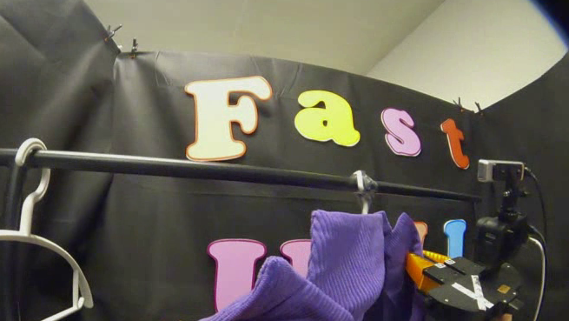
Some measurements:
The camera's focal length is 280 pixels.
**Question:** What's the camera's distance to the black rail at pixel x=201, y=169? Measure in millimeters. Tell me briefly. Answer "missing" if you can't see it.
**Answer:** 230 mm.

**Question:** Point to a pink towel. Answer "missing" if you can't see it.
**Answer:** missing

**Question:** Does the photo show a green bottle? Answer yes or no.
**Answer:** no

